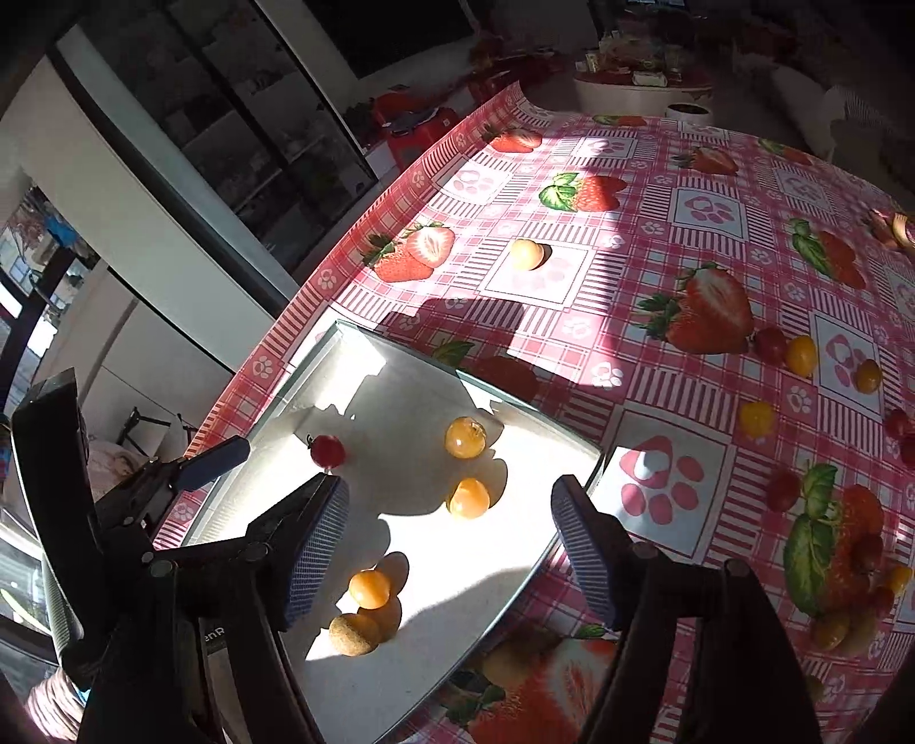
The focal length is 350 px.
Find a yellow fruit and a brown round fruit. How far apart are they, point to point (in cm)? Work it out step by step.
Yellow fruit: pixel (465, 438), depth ≈ 17.9 cm
Brown round fruit: pixel (354, 634), depth ≈ 14.1 cm
Difference across the image ≈ 11.3 cm
Depth difference = 17.9 − 14.1 = 3.8 cm
Distance = √(difference across the image² + depth difference²) = √(11.3² + 3.8²) = 11.9 cm
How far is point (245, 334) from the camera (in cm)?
122.6
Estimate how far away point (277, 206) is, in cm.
144.0
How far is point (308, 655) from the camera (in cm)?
15.9
